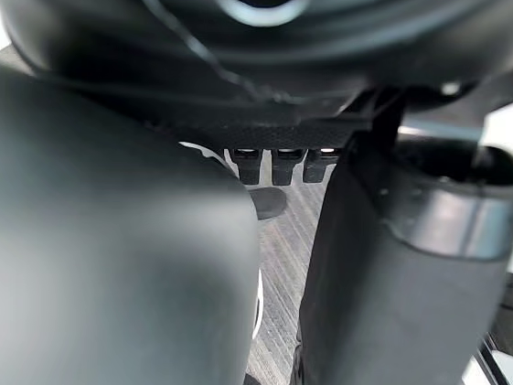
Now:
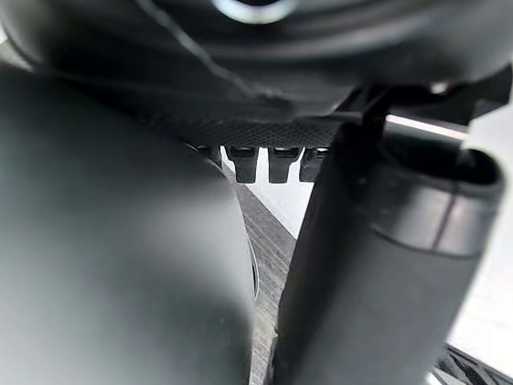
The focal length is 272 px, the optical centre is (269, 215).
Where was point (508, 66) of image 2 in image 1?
on the gripper
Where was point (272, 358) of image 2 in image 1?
on the gripper
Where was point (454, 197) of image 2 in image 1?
moved
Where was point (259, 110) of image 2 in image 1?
on the gripper
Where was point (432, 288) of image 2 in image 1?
moved
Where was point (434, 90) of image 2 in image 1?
moved
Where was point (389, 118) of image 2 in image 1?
moved
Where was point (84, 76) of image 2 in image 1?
on the gripper
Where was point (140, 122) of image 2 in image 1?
on the gripper
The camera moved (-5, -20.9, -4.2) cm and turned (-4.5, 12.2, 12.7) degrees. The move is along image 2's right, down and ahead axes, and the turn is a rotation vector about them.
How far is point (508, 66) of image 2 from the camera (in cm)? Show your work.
Match in image 1: it moves with the camera, so can't triangulate
Depth by eye ≈ 4.6 cm
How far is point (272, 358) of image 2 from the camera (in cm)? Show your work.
Match in image 1: it moves with the camera, so can't triangulate
Depth by eye ≈ 7.3 cm
